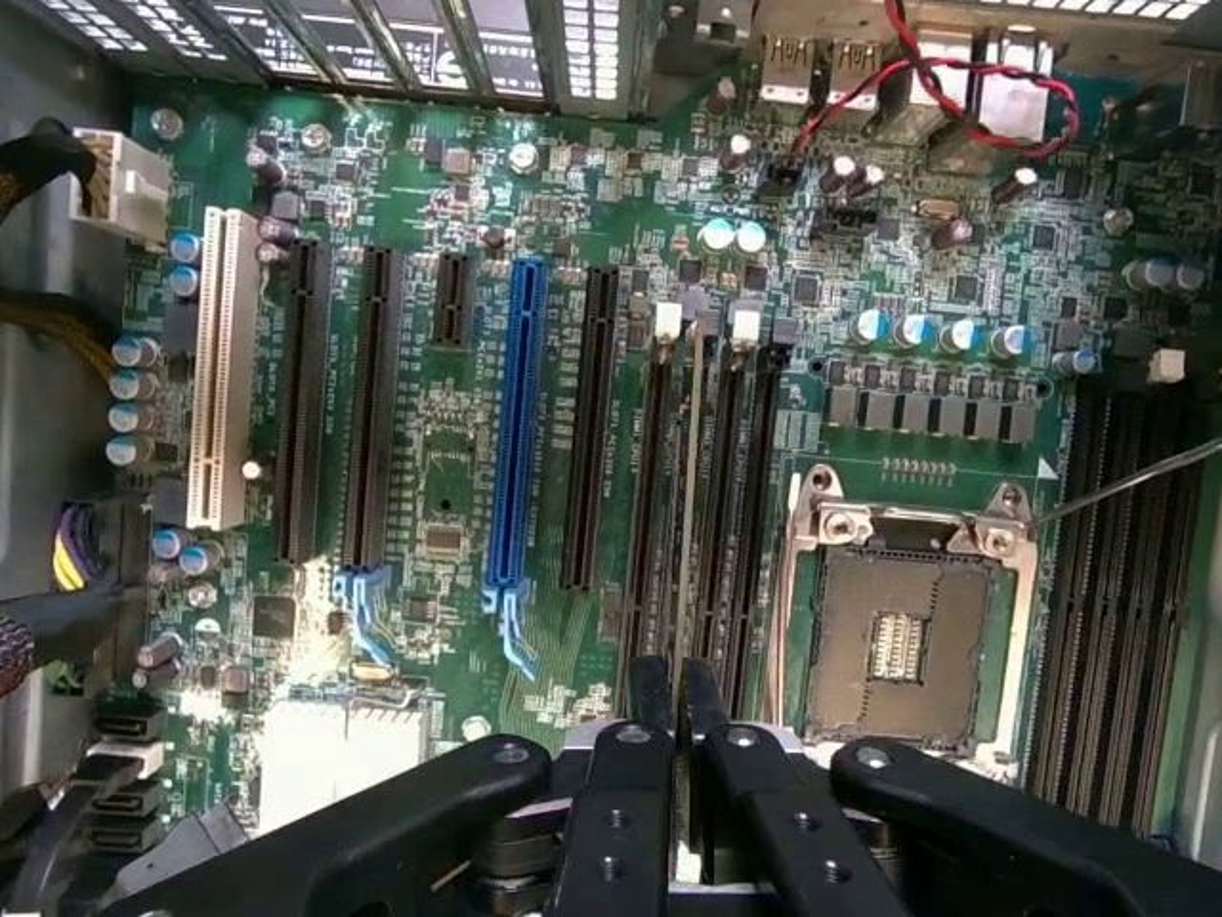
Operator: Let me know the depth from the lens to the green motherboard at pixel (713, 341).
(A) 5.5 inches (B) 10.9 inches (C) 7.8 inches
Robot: C
